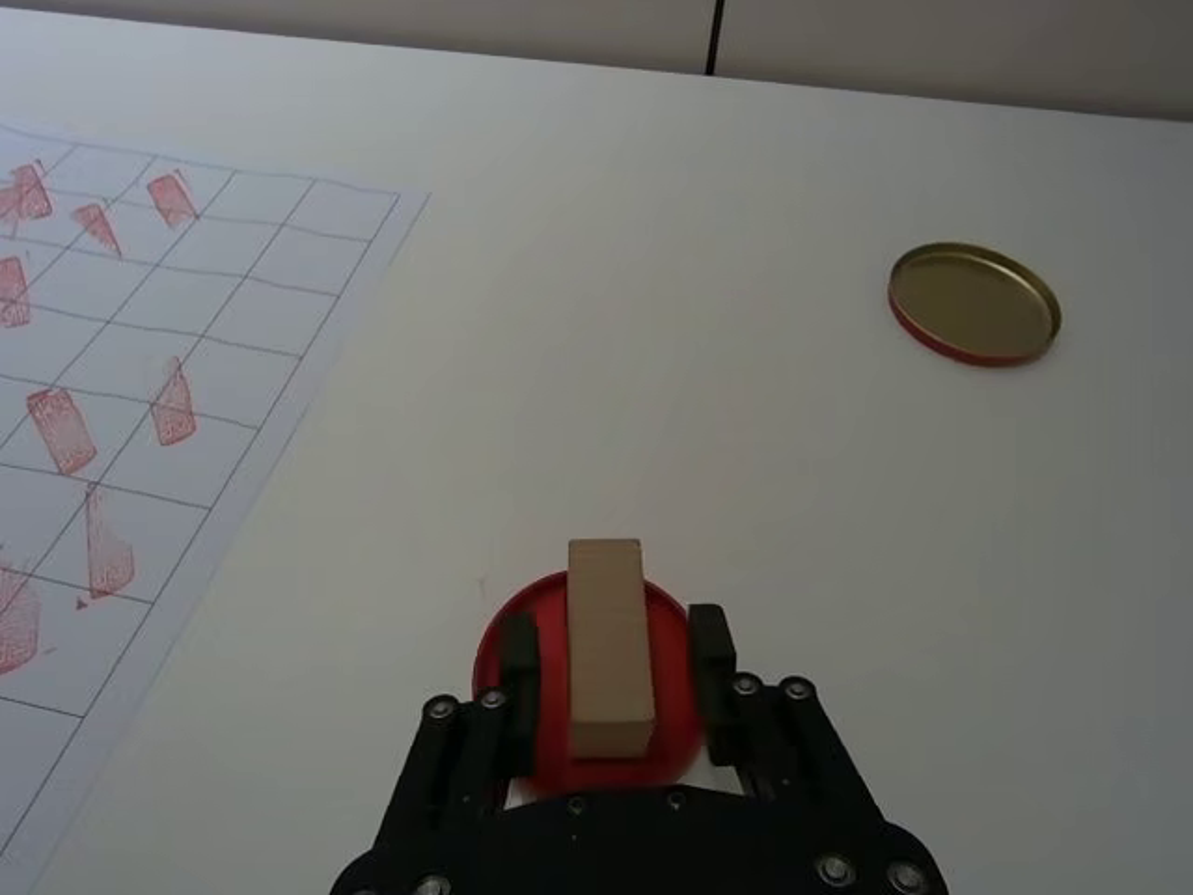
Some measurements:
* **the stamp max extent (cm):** 5
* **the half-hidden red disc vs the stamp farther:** half-hidden red disc
